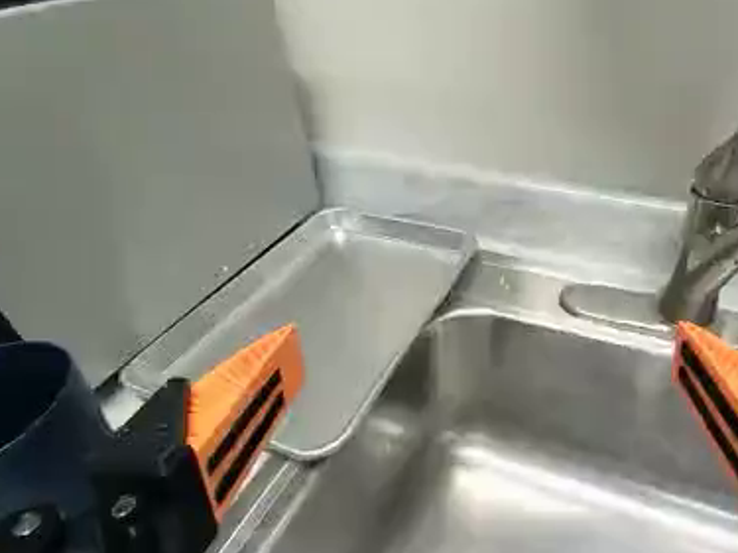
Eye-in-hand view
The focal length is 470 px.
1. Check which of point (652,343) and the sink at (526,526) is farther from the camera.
sink at (526,526)
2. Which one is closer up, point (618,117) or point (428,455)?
point (618,117)
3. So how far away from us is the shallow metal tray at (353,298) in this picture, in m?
0.551
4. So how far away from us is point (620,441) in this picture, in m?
0.487
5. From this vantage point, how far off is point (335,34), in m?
0.573
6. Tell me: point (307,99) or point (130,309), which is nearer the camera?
point (130,309)
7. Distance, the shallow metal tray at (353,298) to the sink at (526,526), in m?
0.315
